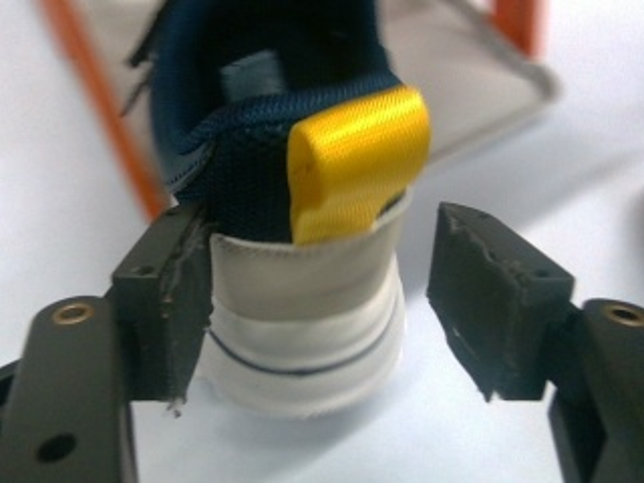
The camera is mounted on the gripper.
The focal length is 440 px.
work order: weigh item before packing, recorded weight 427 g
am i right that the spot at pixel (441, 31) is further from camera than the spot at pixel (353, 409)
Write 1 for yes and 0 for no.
1
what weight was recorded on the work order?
the recorded weight was 427 g.
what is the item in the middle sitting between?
two dark gripper fingers
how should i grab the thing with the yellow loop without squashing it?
squeeze it gently on both sides of the firm white heel and avoid crushing the soft navy collar.
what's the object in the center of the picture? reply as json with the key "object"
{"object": "shoe"}
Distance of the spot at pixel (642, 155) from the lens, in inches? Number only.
10.3
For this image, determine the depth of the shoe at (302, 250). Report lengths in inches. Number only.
4.5
